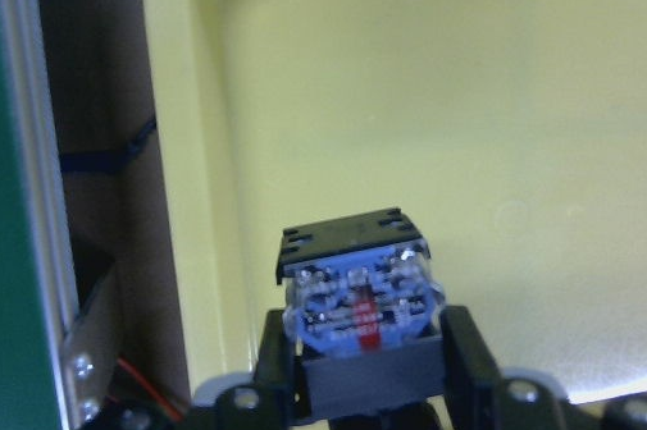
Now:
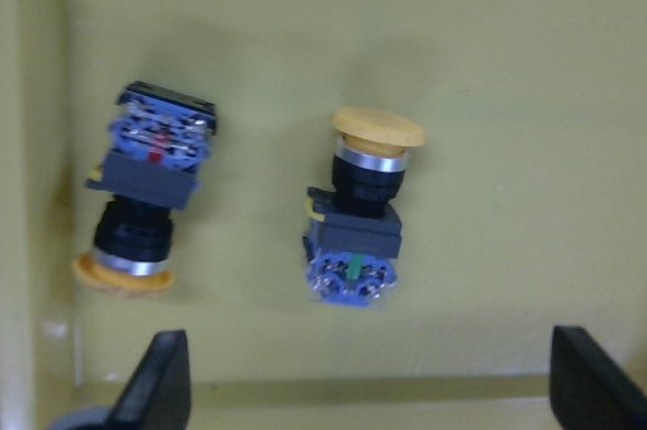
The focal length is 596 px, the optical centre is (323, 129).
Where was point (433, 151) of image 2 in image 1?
[596, 176]
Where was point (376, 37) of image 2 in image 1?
[529, 71]
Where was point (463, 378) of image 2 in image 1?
[643, 398]
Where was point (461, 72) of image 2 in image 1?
[617, 92]
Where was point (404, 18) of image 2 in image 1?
[555, 47]
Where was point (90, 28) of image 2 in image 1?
[250, 105]
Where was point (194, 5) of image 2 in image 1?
[348, 67]
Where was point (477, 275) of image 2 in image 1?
out of view
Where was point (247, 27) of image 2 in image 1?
[402, 80]
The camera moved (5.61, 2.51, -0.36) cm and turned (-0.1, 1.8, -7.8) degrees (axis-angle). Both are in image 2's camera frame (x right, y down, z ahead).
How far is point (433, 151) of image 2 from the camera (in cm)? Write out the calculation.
Same point in image 1: (596, 176)
Lens distortion: small
With the camera's turn undone = (596, 176) rotated by (0.1, -1.8, 7.8) degrees = (565, 209)
Shift in x = 565 - 433 = 132 px
Pixels from centre = 565 - 323 = 242 px
Depth = (focal length × move right - pixels from centre × move ahead) / shift = (596 × 5.61 - 242 × (-0.36)) / 132 = (3343.56 - (-87.12)) / 132 = 3430.68 / 132 = 26.0 cm
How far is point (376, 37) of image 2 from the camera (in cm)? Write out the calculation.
Same point in image 1: (529, 71)
Lens distortion: small
With the camera's turn undone = (529, 71) rotated by (0.1, -1.8, 7.8) degrees = (514, 98)
Shift in x = 514 - 376 = 138 px
Pixels from centre = 514 - 323 = 191 px
Depth = (focal length × move right - pixels from centre × move ahead) / shift = (596 × 5.61 - 191 × (-0.36)) / 138 = (3343.56 - (-68.76)) / 138 = 3412.32 / 138 = 24.7 cm
